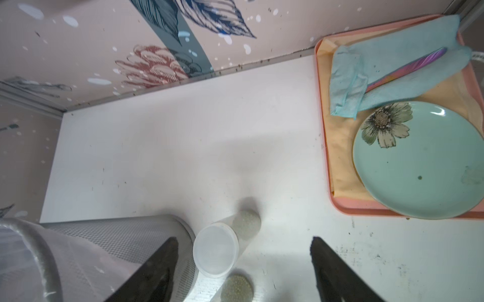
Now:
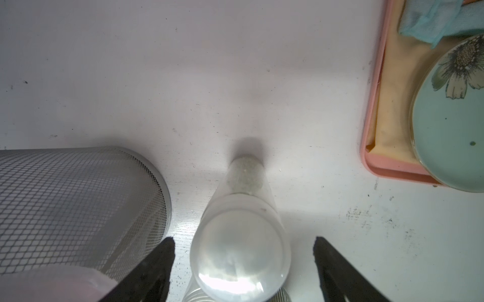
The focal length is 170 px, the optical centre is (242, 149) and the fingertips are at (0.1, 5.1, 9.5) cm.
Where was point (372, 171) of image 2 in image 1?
[343, 212]
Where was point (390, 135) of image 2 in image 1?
[345, 181]
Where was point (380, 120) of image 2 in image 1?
[333, 172]
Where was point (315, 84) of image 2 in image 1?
[285, 155]
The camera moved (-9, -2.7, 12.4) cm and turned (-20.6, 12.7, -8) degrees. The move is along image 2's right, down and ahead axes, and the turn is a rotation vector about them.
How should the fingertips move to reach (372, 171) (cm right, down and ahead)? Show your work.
Match in image 1: (343, 212)
Lens distortion: small
Without the rotation = (343, 212) rotated by (20.6, -12.7, 8) degrees = (288, 154)
Disparity in x = 288 - 372 = -84 px
Pixels from centre = 288 - 242 = 46 px
Depth = (focal length * move right - pixels from centre * move ahead) / disparity = (170 * (-9) - 46 * 12.4) / (-84) = (-1530 - 570.4) / (-84) = -2100.4 / (-84) = 25.0 cm
Right of the camera = (x - centre x) * depth / focal length = (372 - 242) * 25.0 / 170 = 19.1 cm
Down from the camera = (y - centre y) * depth / focal length = (171 - 149) * 25.0 / 170 = 3.2 cm
From the fingertips = (right, down, depth) - fingertips = (19.1, 3.2, 25.0) - (0.1, 5.1, 9.5) = (19.0, -1.9, 15.5) cm
Between the fingers? no
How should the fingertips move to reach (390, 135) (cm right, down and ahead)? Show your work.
Match in image 1: (345, 181)
Lens distortion: small
Without the rotation = (345, 181) rotated by (20.6, -12.7, 8) degrees = (297, 129)
Disparity in x = 297 - 390 = -93 px
Pixels from centre = 297 - 242 = 55 px
Depth = (focal length * move right - pixels from centre * move ahead) / disparity = (170 * (-9) - 55 * 12.4) / (-93) = (-1530 - 682) / (-93) = -2212 / (-93) = 23.8 cm
Right of the camera: about 20.7 cm
Down from the camera: about -1.8 cm
From the fingertips = (right, down, depth) - fingertips = (20.7, -1.8, 23.8) - (0.1, 5.1, 9.5) = (20.6, -6.9, 14.3) cm
Between the fingers? no
